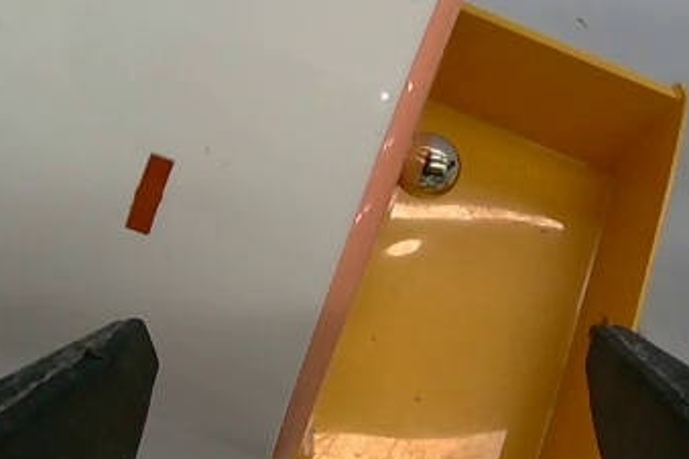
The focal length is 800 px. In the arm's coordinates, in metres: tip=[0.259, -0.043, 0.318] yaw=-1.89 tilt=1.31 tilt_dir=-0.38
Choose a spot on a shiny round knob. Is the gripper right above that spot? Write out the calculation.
Shiny round knob: pixel (431, 171)
Going straight down, the gripper lands at: (302, 452)
Error right in the image ≈ 0.036 m
Error up in the image ≈ 0.089 m
Image right, in the arm's axes = (cos(yaw), sin(yaw)) = (cos(-1.89), sin(-1.89)) = (-0.314, -0.949)
Image up, in the arm's axes = (-sin(yaw), cos(yaw)) = (0.949, -0.314)
Move = error right × image right + error up × image up = 0.036 × (-0.314, -0.949) + 0.089 × (0.949, -0.314) = (0.073, -0.062) m
New position = tip + move = (0.259, -0.043) + (0.073, -0.062) = (0.332, -0.105) m
Length of the move = √(0.073² + (-0.062)²) = 0.096 m
Lined up (within 0.02 m)? 0.096 ≥ 0.02, so no
